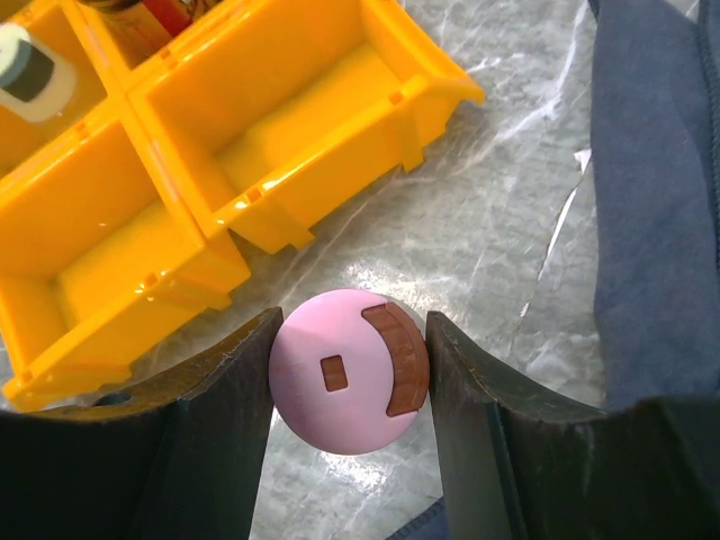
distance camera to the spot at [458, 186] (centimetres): 29
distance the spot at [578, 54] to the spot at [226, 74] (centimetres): 23
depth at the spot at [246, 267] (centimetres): 30
